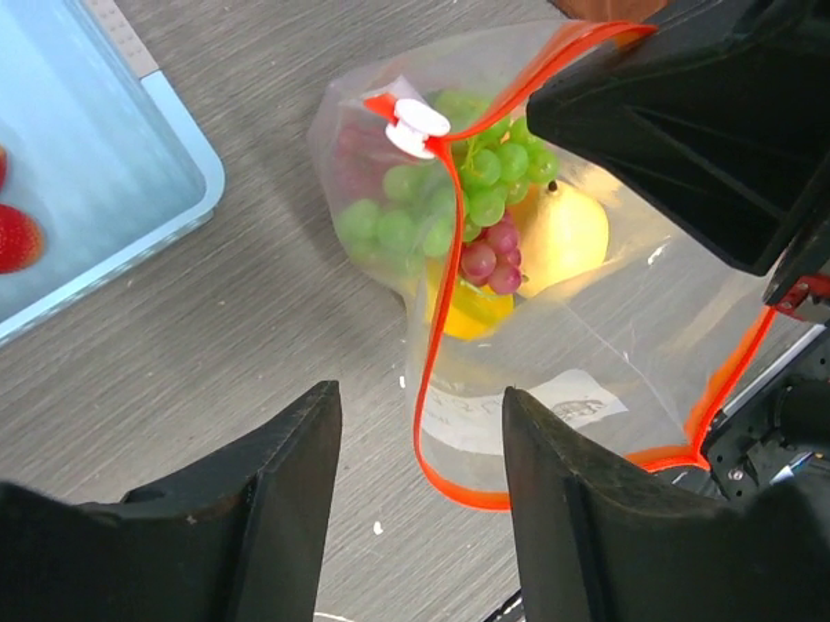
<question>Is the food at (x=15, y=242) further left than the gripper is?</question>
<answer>Yes.</answer>
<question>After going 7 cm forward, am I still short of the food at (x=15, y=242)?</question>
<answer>Yes.</answer>
